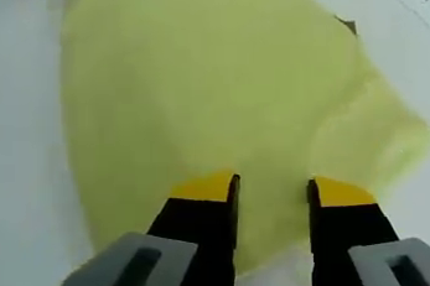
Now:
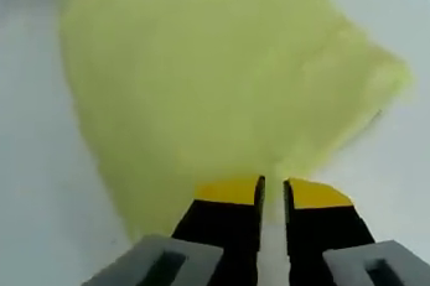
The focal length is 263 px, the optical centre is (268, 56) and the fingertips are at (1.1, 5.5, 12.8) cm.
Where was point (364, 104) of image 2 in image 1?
[379, 172]
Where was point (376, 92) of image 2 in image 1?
[392, 160]
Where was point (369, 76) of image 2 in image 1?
[391, 139]
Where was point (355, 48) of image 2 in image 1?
[380, 104]
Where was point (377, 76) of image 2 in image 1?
[398, 141]
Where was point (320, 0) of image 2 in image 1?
[350, 40]
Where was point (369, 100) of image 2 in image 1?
[384, 170]
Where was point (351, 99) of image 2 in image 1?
[369, 162]
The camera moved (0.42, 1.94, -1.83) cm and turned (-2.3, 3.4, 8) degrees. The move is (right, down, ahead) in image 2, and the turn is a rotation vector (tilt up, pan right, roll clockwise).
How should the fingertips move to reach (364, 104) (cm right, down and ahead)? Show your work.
In image 1: (379, 172)
Lens distortion: too large to triangulate
Depth by eye: about 15.2 cm
Right of the camera: about 5.9 cm
Down from the camera: about 2.9 cm
Offset = (right, down, depth) - fingertips = (5.9, 2.9, 15.2) - (1.1, 5.5, 12.8) = (4.8, -2.6, 2.4) cm
Between the fingers? no
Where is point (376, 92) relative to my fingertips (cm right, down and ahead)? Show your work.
In image 1: (392, 160)
Lens distortion: too large to triangulate
Depth by eye: about 15.8 cm
Right of the camera: about 6.9 cm
Down from the camera: about 2.3 cm
Offset = (right, down, depth) - fingertips = (6.9, 2.3, 15.8) - (1.1, 5.5, 12.8) = (5.8, -3.2, 3.0) cm
Between the fingers? no
